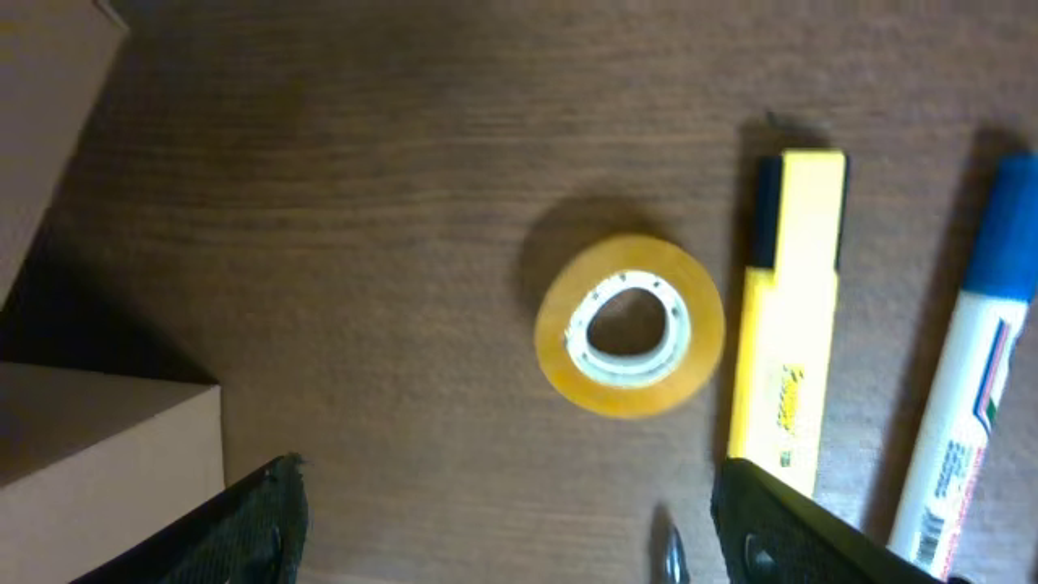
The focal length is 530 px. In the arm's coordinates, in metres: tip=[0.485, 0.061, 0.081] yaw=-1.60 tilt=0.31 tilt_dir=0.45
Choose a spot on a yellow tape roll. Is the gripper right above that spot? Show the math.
Yellow tape roll: pixel (628, 386)
Spot straight below the gripper: (548, 367)
Gap right in the image ≈ 0.024 m
Gap up in the image ≈ -0.005 m
Image right, in the arm's axes = (cos(yaw), sin(yaw)) = (cos(-1.60), sin(-1.60)) = (-0.029, -1.000)
Image up, in the arm's axes = (-sin(yaw), cos(yaw)) = (1.000, -0.029)
Move = gap right × image right + gap up × image up = 0.024 × (-0.029, -1.000) + (-0.005) × (1.000, -0.029) = (-0.006, -0.024) m
Target = tip + move = (0.485, 0.061) + (-0.006, -0.024) = (0.479, 0.037) m
Length of the move = √((-0.006)² + (-0.024)²) = 0.025 m
Lined up (within 0.02 m)? 0.025 ≥ 0.02, so no
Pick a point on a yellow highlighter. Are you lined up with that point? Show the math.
Yellow highlighter: pixel (790, 273)
Spot straight below the gripper: (548, 367)
Gap right in the image ≈ 0.069 m
Gap up in the image ≈ 0.030 m
Image right, in the arm's axes = (cos(yaw), sin(yaw)) = (cos(-1.60), sin(-1.60)) = (-0.029, -1.000)
Image up, in the arm's axes = (-sin(yaw), cos(yaw)) = (1.000, -0.029)
Move = gap right × image right + gap up × image up = 0.069 × (-0.029, -1.000) + 0.030 × (1.000, -0.029) = (0.028, -0.070) m
Target = tip + move = (0.485, 0.061) + (0.028, -0.070) = (0.513, -0.009) m
Length of the move = √(0.028² + (-0.070)²) = 0.075 m
Lined up (within 0.02 m)? 0.075 ≥ 0.02, so no
